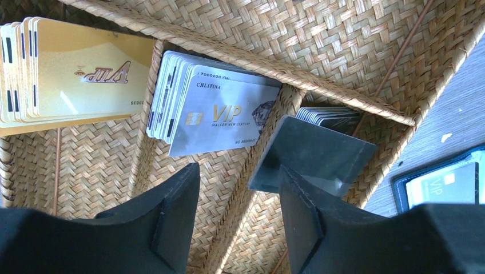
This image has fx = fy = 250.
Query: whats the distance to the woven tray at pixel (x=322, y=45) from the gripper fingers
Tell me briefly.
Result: Around 11.9 centimetres to the woven tray.
